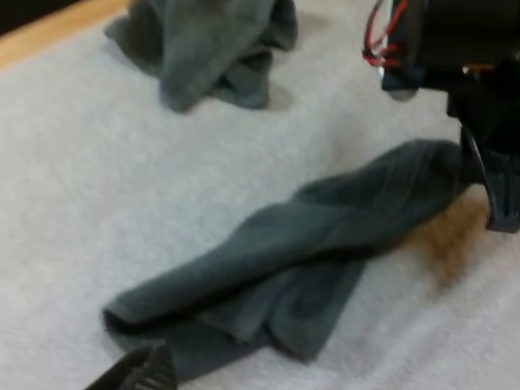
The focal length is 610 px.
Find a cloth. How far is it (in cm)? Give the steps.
Position in the image: (203, 38)
Opposite edges: (118, 44), (294, 44)
Size in pixels = 294 − 118 = 176 px
True size ≈ 17.8 cm
Distance from the camera = focal length × true size ÷ size in pixels = 610 × 17.8 ÷ 176 = 61.7 cm
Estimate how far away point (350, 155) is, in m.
0.556
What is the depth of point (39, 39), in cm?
64.9
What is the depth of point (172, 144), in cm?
55.3
